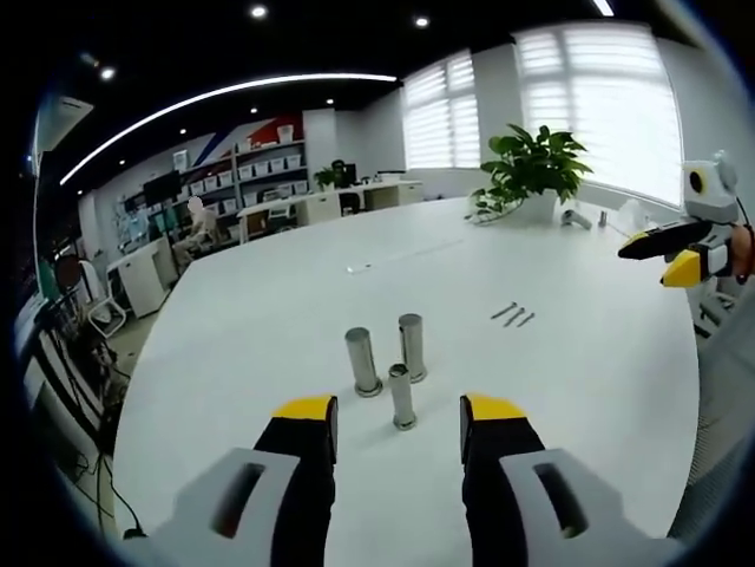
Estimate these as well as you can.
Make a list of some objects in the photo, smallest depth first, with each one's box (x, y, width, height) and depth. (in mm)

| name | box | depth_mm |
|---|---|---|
| green potted plant | [471, 124, 121, 98] | 678 |
| white desk | [237, 181, 187, 62] | 2758 |
| white storage bin | [219, 171, 15, 16] | 3808 |
| white storage bin | [238, 165, 14, 16] | 3983 |
| white storage bin | [277, 125, 17, 19] | 4089 |
| white storage bin | [254, 161, 15, 16] | 4110 |
| white storage bin | [277, 183, 17, 15] | 4573 |

